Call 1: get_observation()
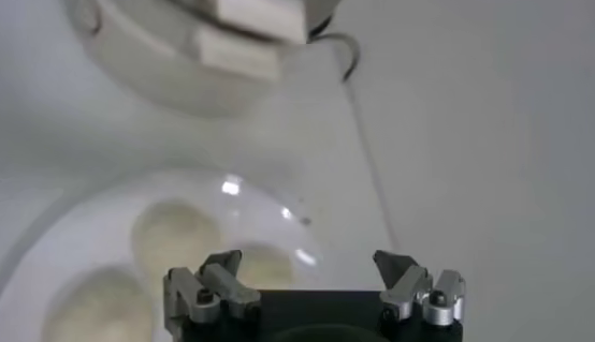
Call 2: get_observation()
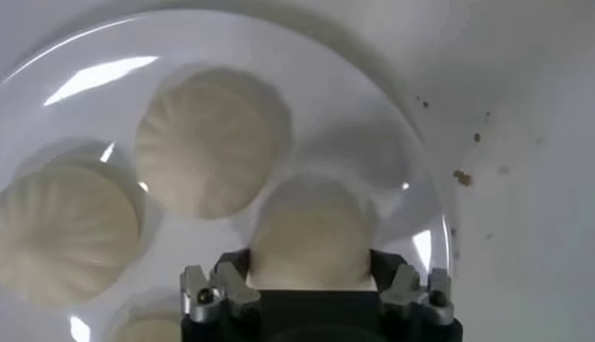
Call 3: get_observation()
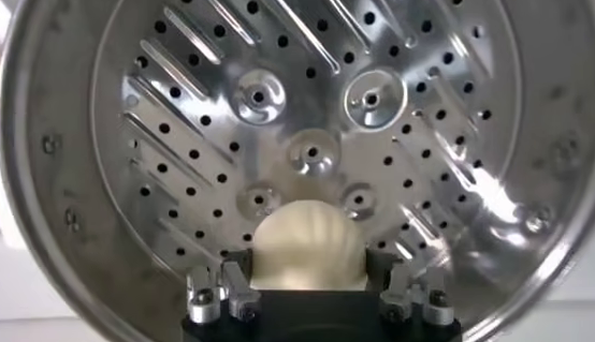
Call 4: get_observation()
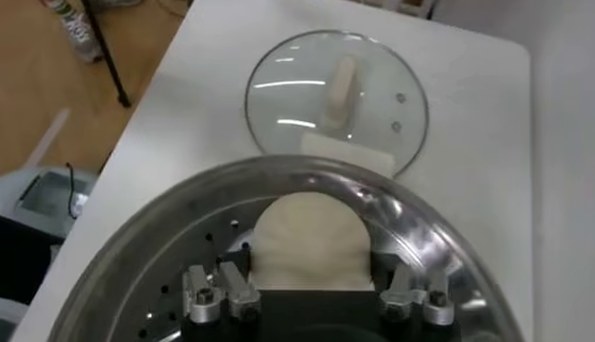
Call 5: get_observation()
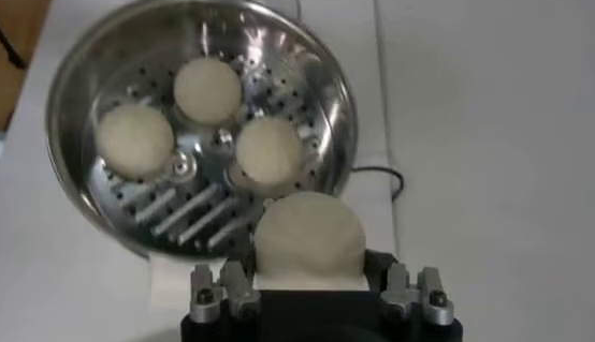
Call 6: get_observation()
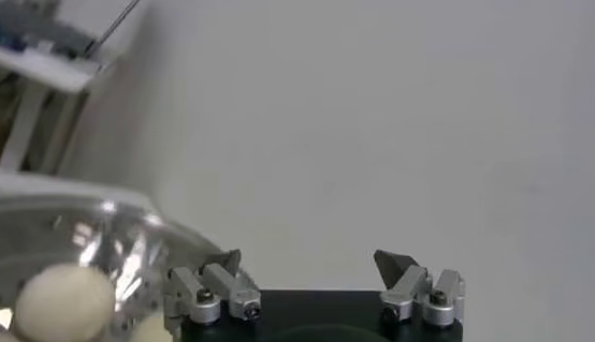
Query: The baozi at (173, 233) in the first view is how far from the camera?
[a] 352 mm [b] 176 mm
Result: [a]
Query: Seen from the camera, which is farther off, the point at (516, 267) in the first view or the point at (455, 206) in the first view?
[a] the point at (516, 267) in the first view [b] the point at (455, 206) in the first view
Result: [b]
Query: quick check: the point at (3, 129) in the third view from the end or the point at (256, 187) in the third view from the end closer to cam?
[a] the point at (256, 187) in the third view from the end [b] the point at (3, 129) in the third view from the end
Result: [a]
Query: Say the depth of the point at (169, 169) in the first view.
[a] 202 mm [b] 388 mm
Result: [b]
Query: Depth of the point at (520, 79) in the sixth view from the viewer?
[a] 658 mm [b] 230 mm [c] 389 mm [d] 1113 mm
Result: [c]
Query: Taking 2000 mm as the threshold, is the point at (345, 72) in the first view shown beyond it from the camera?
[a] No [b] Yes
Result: [a]
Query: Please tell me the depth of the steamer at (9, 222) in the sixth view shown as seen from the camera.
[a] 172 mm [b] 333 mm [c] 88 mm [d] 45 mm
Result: [b]
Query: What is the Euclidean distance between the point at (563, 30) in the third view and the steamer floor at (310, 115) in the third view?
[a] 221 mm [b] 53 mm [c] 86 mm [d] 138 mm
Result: [d]
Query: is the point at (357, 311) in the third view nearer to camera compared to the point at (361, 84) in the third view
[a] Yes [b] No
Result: [a]
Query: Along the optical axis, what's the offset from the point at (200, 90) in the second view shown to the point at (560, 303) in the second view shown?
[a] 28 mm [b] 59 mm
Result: [b]
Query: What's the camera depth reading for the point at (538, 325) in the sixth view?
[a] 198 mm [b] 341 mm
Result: [b]
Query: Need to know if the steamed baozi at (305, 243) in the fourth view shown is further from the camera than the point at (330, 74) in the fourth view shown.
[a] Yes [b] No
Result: [b]
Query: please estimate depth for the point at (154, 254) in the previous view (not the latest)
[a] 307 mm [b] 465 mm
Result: [a]
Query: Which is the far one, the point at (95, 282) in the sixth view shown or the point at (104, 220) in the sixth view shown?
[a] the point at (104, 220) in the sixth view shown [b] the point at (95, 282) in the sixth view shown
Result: [a]
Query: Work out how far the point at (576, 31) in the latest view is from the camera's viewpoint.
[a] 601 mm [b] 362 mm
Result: [b]
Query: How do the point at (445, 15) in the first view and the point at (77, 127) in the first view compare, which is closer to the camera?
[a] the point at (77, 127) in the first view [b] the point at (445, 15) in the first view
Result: [a]
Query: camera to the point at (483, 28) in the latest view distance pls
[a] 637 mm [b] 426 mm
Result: [b]
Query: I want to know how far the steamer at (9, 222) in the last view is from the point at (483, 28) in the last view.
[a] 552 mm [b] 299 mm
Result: [a]
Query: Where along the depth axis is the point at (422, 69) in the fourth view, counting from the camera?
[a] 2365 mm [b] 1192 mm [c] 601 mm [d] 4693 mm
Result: [c]
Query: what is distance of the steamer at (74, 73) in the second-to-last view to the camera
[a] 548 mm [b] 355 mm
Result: [b]
